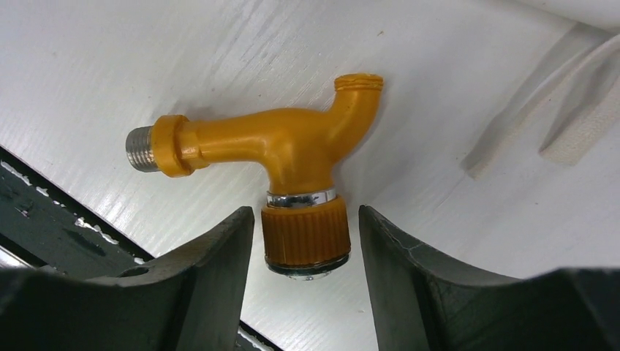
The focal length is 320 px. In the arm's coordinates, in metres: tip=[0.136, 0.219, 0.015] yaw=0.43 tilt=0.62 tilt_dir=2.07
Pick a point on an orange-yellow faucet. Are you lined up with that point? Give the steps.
Orange-yellow faucet: at (297, 140)
Spot straight below the gripper: (305, 212)
Gap right in the image ≈ -0.001 m
Gap up in the image ≈ 0.036 m
Image right, in the arm's axes = (cos(yaw), sin(yaw)) = (cos(0.43), sin(0.43)) = (0.909, 0.417)
Image up, in the arm's axes = (-sin(yaw), cos(yaw)) = (-0.417, 0.909)
Move = gap right × image right + gap up × image up = -0.001 × (0.909, 0.417) + 0.036 × (-0.417, 0.909) = (-0.016, 0.032) m
Goal = tip + move = (0.136, 0.219) + (-0.016, 0.032) = (0.120, 0.251) m
Distance to move = √((-0.016)² + 0.032²) = 0.036 m
Lined up (within 0.02 m)? 0.036 ≥ 0.02, so no
